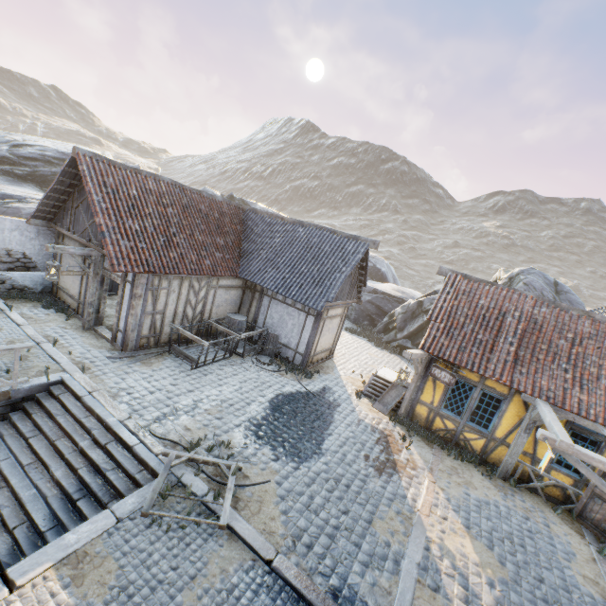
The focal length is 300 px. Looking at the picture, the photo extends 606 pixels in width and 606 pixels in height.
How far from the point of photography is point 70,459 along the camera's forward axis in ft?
21.7

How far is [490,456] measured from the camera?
1004 centimetres

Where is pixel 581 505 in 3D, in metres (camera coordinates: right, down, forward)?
(8.00, 5.80, 8.70)

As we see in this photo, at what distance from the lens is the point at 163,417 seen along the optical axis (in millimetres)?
7934

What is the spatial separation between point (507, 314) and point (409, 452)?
589 cm

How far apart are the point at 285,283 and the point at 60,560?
9.81m

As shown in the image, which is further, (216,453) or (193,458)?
(216,453)

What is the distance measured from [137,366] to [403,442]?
29.7 ft

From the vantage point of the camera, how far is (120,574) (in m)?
4.54

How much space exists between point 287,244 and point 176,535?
11.0 m

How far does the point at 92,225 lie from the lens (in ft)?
34.3

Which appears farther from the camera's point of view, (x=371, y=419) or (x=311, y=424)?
(x=371, y=419)

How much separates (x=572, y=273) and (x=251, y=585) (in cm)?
9229

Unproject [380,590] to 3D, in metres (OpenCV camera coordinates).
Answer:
(1.37, 5.09, 5.37)

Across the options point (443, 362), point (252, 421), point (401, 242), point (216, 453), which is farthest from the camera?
point (401, 242)

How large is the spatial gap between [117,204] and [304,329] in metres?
8.08

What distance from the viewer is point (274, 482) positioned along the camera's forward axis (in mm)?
6953

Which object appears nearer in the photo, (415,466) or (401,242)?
(415,466)

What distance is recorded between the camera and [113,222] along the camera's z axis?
9.39m

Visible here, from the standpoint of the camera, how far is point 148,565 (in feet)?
15.6

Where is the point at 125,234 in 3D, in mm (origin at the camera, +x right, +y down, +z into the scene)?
(-5640, -2181, 9625)

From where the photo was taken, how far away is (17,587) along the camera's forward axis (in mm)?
4070

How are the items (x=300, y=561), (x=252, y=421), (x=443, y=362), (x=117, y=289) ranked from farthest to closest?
(x=117, y=289)
(x=443, y=362)
(x=252, y=421)
(x=300, y=561)
